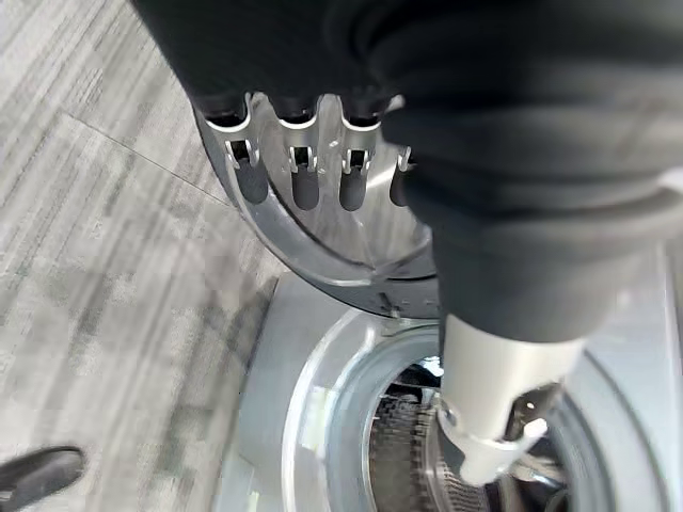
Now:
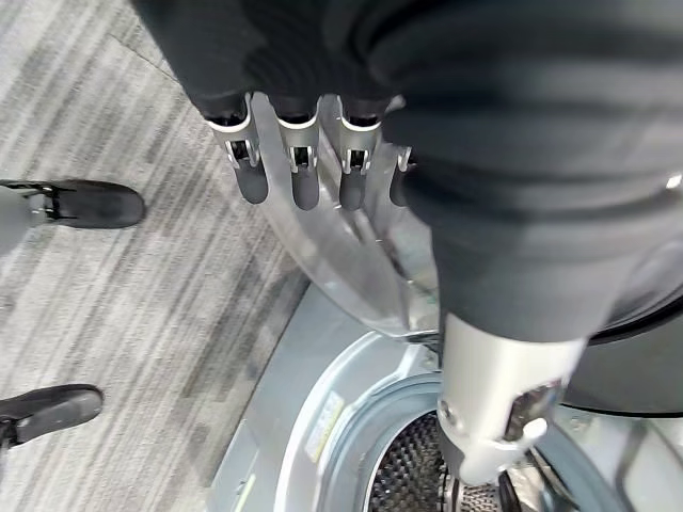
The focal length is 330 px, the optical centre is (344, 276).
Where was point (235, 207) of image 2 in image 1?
[193, 246]
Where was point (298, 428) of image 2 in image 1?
[289, 430]
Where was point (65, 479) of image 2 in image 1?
out of view
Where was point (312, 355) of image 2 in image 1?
[289, 364]
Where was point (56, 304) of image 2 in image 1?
[24, 362]
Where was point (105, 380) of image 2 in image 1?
[83, 437]
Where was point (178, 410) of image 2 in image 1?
[162, 456]
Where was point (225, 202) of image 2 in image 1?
[183, 242]
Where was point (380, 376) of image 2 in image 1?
[354, 353]
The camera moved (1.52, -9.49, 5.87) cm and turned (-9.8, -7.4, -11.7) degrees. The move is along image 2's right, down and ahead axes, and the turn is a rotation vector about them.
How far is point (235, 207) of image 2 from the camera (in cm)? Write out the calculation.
In image 1: (193, 246)
Lens distortion: small
With the camera's turn undone = (193, 246) rotated by (9.8, 7.4, 11.7) degrees = (252, 165)
Parallax in y = 165 - 207 = -42 px
Pixels from centre = 165 - 276 = -111 px
Depth = (focal length × move down - pixels from centre × move ahead) / parallax = (330 × (-9.49) - (-111) × 5.87) / (-42) = (-3131.7 - (-651.57)) / (-42) = -2480.13 / (-42) = 59.1 cm
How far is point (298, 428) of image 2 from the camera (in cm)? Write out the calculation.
In image 1: (289, 430)
Lens distortion: small
With the camera's turn undone = (289, 430) rotated by (9.8, 7.4, 11.7) degrees = (312, 355)
Parallax in y = 355 - 428 = -73 px
Pixels from centre = 355 - 276 = 79 px
Depth = (focal length × move down - pixels from centre × move ahead) / parallax = (330 × (-9.49) - 79 × 5.87) / (-73) = (-3131.7 - 463.73) / (-73) = -3595.43 / (-73) = 49.3 cm
